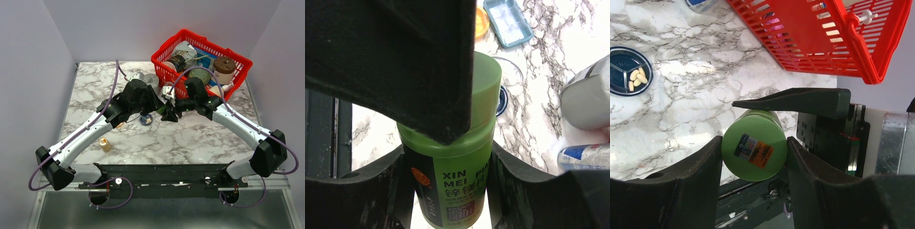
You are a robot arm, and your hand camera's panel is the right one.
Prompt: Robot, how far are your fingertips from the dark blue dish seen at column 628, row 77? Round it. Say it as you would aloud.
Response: Twenty-six centimetres

